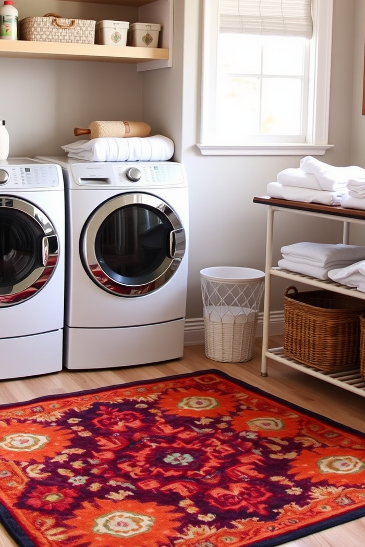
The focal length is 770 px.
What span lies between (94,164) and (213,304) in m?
0.90

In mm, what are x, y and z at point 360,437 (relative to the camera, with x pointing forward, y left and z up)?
(2764, -630, -582)

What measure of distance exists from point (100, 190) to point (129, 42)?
0.92 meters

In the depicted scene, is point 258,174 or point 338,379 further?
point 258,174

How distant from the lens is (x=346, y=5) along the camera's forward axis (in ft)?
12.8

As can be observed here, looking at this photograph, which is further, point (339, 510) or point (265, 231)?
point (265, 231)

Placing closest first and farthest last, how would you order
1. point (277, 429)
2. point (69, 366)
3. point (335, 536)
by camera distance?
point (335, 536)
point (277, 429)
point (69, 366)

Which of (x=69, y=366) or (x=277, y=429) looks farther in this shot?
(x=69, y=366)

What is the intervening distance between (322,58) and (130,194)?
4.33 feet

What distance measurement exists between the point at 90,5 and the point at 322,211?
5.70ft

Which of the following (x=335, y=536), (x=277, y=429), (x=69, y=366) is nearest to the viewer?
(x=335, y=536)

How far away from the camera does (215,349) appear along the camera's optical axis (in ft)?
12.0

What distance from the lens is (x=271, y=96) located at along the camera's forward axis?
3.90 metres

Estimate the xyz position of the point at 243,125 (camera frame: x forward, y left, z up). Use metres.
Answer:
(3.86, -0.31, 0.75)

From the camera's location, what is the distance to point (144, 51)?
11.9 feet

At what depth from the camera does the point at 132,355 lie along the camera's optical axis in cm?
354

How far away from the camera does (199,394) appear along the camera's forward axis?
10.4ft

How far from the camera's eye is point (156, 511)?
2236 millimetres

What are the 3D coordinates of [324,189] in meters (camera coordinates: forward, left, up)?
(3.04, -0.56, 0.34)

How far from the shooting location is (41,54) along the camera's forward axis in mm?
3535

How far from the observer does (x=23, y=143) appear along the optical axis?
3832 mm

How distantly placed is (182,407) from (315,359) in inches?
23.4

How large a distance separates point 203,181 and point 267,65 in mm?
693
